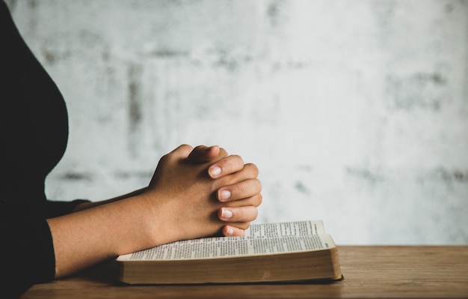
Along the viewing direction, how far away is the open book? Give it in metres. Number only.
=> 0.71
